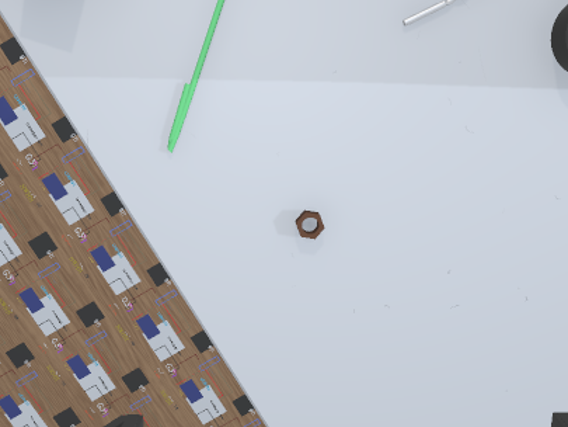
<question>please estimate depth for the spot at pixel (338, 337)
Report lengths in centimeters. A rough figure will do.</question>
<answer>43 cm</answer>
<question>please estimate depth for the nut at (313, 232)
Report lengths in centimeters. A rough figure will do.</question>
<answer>41 cm</answer>
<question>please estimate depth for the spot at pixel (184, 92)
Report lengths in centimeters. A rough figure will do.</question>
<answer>39 cm</answer>
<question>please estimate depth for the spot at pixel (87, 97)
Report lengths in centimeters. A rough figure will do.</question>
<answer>39 cm</answer>
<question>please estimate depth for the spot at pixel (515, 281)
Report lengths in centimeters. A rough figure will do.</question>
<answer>44 cm</answer>
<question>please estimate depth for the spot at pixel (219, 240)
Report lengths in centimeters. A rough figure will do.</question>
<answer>42 cm</answer>
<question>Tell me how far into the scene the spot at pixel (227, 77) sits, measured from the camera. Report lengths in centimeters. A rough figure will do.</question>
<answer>40 cm</answer>
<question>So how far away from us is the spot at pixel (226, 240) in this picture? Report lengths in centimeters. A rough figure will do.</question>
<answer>42 cm</answer>
